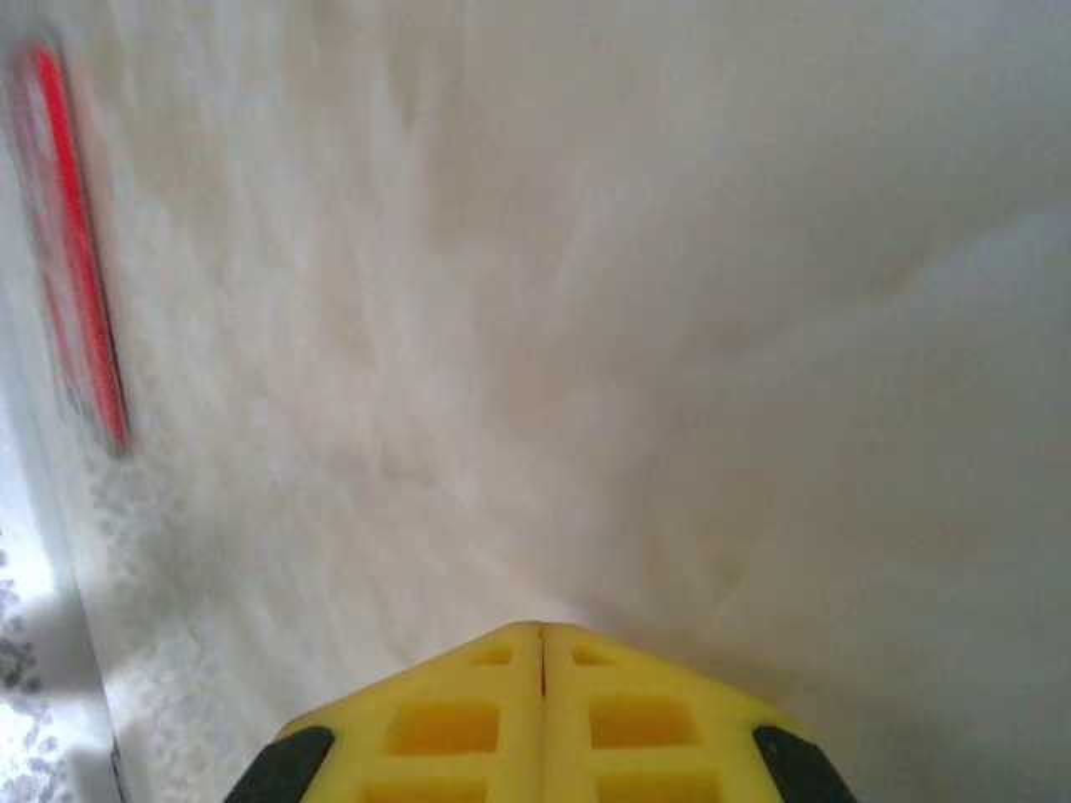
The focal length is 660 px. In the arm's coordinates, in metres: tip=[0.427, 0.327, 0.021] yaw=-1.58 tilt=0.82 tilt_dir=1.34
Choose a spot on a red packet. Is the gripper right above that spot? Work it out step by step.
Red packet: pixel (42, 121)
Spot straight below the gripper: (584, 629)
Offset right in the image ≈ -0.271 m
Offset up in the image ≈ 0.096 m
Image right, in the arm's axes = (cos(yaw), sin(yaw)) = (cos(-1.58), sin(-1.58)) = (-0.009, -1.000)
Image up, in the arm's axes = (-sin(yaw), cos(yaw)) = (1.000, -0.009)
Move = offset right × image right + offset up × image up = -0.271 × (-0.009, -1.000) + 0.096 × (1.000, -0.009) = (0.098, 0.270) m
Goal = tip + move = (0.427, 0.327) + (0.098, 0.270) = (0.525, 0.597) m
Length of the move = √(0.098² + 0.270²) = 0.287 m
Lined up (within 0.02 m)? 0.287 ≥ 0.02, so no
